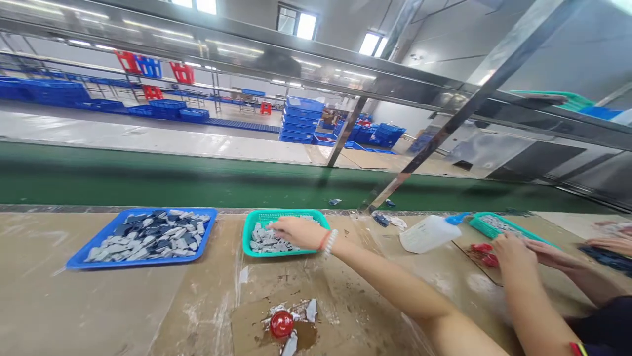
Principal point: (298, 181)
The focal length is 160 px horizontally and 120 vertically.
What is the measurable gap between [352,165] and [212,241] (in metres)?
0.906

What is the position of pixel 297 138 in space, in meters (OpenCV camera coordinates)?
(-0.010, -0.743, 2.076)

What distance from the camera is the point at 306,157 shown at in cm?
98.1

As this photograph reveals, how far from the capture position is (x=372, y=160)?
1.072 m

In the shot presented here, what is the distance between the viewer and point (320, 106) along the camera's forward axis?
174.4cm

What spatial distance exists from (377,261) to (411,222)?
17.19 inches

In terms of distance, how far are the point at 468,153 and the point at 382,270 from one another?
191.0 cm

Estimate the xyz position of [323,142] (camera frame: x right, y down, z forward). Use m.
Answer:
(0.349, -0.698, 2.179)

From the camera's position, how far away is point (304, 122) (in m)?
1.904

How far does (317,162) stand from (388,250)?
0.648 meters

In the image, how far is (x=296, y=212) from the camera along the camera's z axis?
473 millimetres

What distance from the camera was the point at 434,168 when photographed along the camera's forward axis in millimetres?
1229

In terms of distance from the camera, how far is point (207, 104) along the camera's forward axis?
196.63 inches

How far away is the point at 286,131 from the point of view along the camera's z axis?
2.081 m

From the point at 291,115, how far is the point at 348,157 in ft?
3.780

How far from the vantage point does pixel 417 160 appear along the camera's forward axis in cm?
39.6

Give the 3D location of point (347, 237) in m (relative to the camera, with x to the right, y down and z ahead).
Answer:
(0.146, 0.223, 0.468)
